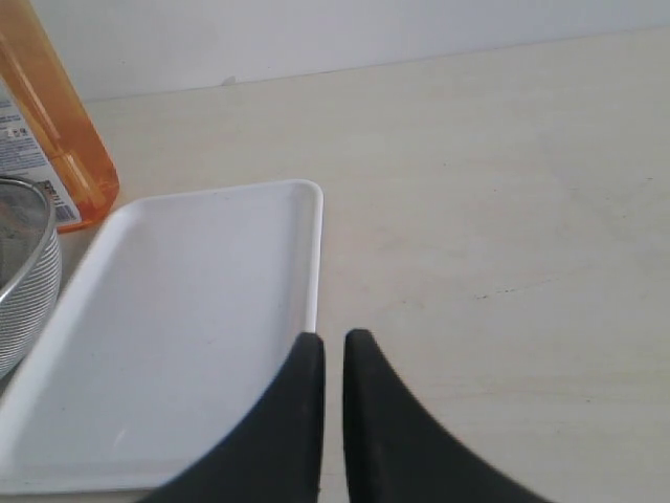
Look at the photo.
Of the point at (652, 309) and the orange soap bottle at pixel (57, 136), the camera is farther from the orange soap bottle at pixel (57, 136).
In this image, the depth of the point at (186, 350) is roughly 34.7 cm.
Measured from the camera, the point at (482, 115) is 52.2 cm away.
